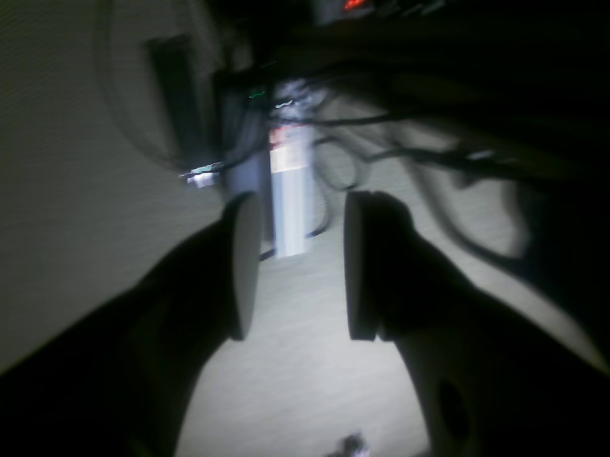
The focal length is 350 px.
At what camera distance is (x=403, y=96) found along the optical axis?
21.5 cm

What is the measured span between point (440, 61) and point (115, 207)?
625mm

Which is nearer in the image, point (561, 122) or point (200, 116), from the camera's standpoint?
point (561, 122)

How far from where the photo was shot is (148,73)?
56.4 cm

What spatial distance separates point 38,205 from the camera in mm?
603

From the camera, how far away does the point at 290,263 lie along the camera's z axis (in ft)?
2.641

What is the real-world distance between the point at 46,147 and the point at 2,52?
0.141 meters

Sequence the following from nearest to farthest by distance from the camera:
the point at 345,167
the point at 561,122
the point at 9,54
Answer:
the point at 561,122
the point at 9,54
the point at 345,167

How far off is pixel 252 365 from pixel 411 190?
603 millimetres

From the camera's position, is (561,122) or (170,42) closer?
(561,122)

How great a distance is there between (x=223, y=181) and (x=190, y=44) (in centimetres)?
22.2

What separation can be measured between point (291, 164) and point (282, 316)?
0.427m

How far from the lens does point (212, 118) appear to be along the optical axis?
0.576 metres

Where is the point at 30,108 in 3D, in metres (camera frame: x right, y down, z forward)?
(-0.427, -0.188, 0.545)

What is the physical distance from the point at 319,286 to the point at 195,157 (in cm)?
43.4

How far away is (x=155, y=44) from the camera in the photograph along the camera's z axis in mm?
548

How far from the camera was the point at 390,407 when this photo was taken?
1162 millimetres

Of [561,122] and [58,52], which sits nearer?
[561,122]

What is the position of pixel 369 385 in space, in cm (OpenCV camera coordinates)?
(20.5, 49.9, 108.3)

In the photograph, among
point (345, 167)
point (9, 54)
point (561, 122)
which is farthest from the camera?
point (345, 167)

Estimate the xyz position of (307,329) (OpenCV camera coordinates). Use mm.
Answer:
(8, 268, 911)

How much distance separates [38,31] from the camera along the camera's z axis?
1.680 feet

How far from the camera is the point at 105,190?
624 millimetres
